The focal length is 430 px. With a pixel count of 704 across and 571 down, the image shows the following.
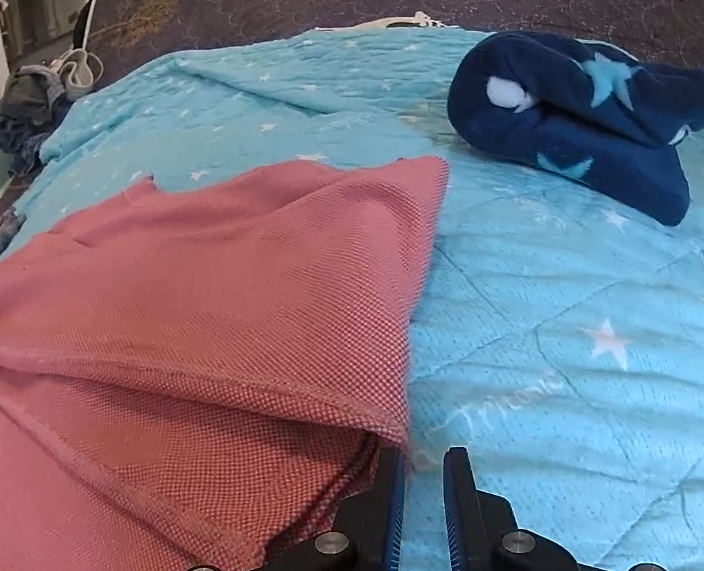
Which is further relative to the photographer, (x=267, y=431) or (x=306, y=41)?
(x=306, y=41)

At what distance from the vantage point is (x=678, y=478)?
11.2cm

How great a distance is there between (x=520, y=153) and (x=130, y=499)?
0.301 metres

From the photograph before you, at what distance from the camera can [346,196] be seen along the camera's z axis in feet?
0.714

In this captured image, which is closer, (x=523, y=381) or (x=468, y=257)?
(x=523, y=381)

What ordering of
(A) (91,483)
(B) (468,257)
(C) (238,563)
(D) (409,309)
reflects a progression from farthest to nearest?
1. (B) (468,257)
2. (D) (409,309)
3. (A) (91,483)
4. (C) (238,563)

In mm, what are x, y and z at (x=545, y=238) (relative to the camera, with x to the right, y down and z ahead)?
(108, -29, 223)

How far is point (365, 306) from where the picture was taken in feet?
0.521

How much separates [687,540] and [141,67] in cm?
135.4

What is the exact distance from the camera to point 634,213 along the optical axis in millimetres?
254

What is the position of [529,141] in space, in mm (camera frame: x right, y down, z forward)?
(119, -105, 270)

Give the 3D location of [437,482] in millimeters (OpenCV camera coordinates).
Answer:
(27, 64, 127)

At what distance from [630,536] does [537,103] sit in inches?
10.83

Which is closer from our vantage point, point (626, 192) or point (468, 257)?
point (468, 257)

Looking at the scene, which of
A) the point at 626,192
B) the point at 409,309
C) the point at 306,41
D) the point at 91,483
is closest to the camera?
the point at 91,483

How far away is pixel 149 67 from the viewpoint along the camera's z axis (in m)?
0.965

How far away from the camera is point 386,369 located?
0.457ft

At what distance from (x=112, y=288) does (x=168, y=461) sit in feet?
0.400

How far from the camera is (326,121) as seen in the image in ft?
1.321

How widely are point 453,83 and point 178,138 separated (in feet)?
1.129

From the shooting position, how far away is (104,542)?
10.7 cm

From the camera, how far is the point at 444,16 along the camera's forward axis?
0.735 meters

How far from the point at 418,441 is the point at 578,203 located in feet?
0.671
